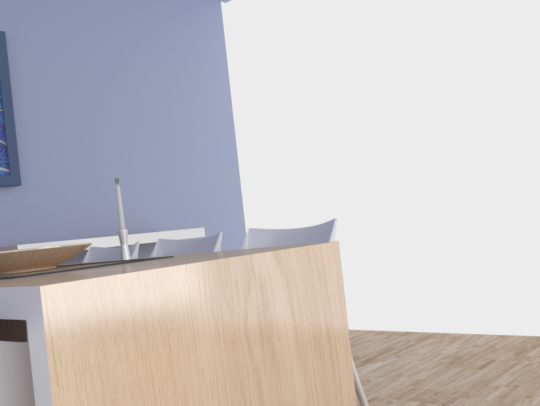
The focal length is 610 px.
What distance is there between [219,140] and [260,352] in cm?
344

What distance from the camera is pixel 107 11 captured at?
4199 mm

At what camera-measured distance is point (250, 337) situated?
1556mm

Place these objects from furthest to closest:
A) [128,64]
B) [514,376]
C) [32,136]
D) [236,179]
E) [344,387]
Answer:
[236,179], [128,64], [32,136], [514,376], [344,387]

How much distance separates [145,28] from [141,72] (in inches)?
13.5

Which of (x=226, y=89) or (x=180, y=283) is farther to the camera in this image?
(x=226, y=89)

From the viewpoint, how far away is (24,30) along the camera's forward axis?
3.72m

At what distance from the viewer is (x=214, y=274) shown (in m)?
1.49

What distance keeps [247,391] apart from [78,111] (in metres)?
2.89

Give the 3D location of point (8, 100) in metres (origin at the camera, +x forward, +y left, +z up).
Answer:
(3.51, 1.52, 0.59)

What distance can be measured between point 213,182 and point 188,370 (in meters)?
3.44

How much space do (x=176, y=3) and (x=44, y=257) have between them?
3126mm

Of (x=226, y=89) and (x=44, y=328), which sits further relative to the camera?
(x=226, y=89)

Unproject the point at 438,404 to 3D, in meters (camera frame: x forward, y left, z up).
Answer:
(2.44, -0.68, -0.82)

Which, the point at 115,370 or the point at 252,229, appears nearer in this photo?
the point at 115,370

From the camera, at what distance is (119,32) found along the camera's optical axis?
4.25 meters

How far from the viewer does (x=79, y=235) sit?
3.83 meters

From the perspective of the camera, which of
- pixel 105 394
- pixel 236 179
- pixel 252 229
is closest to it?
pixel 105 394

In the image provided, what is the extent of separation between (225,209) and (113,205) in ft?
3.46

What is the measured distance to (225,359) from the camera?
58.2 inches

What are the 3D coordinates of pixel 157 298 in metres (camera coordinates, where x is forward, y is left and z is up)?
(1.35, 0.25, -0.21)

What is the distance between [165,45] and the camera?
15.0ft

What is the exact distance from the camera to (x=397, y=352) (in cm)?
347
